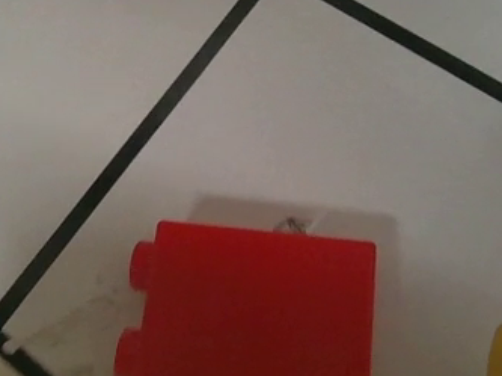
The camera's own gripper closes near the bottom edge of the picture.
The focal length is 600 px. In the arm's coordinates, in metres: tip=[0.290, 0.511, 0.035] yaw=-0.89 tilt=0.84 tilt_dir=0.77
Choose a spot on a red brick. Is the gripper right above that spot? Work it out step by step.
Red brick: pixel (255, 326)
Spot straight below the gripper: (239, 364)
Offset right in the image ≈ 0.002 m
Offset up in the image ≈ 0.006 m
Image right, in the arm's axes = (cos(yaw), sin(yaw)) = (cos(-0.89), sin(-0.89)) = (0.629, -0.777)
Image up, in the arm's axes = (-sin(yaw), cos(yaw)) = (0.777, 0.629)
Move = offset right * image right + offset up * image up = 0.002 * (0.629, -0.777) + 0.006 * (0.777, 0.629) = (0.006, 0.002) m
Target = tip + move = (0.290, 0.511) + (0.006, 0.002) = (0.296, 0.513) m
Length of the move = sqrt(0.006^2 + 0.002^2) = 0.006 m
Lined up (within 0.02 m)? 0.006 < 0.02, so yes
